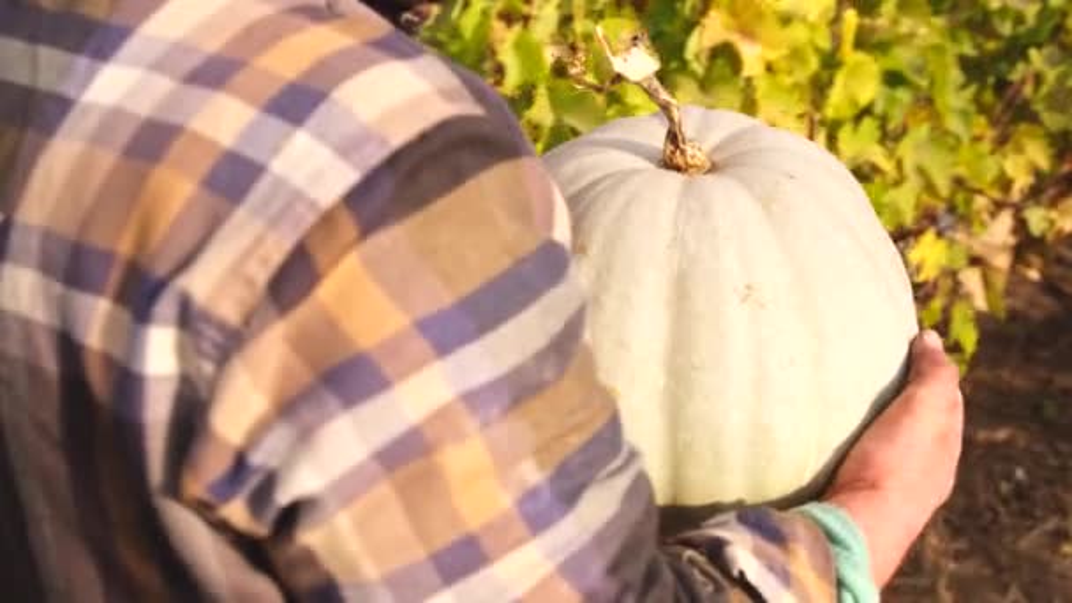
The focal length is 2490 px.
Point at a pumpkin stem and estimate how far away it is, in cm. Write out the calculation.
Location: (663, 99)
Opposite edges: (600, 27), (699, 173)
Size in pixels = sqrt((699 - 600)**2 + (173 - 27)**2) = 176 px
Real size ~ 13.1 cm
Depth = focal length * real size / size in pixels = 2490 * 13.1 / 176 = 185.3 cm
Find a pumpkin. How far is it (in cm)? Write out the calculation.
Location: (732, 300)
Opposite edges: (612, 57), (813, 494)
Size in pixels = sqrt((813 - 612)**2 + (494 - 57)**2) = 481 px
Real size ~ 35.6 cm
Depth = focal length * real size / size in pixels = 2490 * 35.6 / 481 = 184.3 cm
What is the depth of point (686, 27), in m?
2.49
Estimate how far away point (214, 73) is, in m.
1.42
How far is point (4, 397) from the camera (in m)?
1.46
